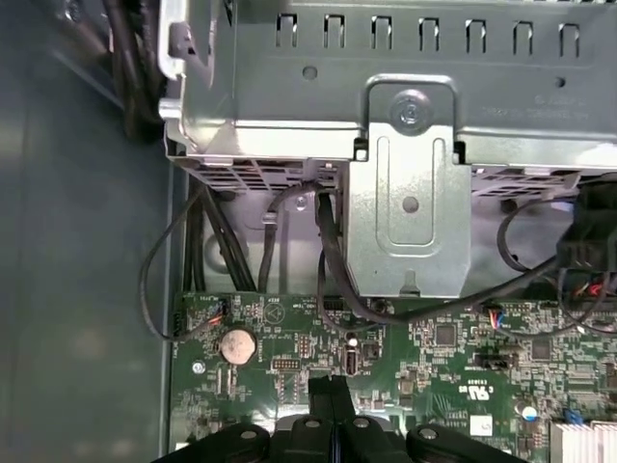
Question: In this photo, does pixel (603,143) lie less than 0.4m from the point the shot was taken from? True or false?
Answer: True

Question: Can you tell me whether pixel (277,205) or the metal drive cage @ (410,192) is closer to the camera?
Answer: metal drive cage @ (410,192)

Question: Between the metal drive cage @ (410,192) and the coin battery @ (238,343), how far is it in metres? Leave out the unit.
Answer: 0.133

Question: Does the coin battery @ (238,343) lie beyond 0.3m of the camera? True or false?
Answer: False

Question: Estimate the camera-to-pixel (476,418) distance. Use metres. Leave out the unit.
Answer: 0.225

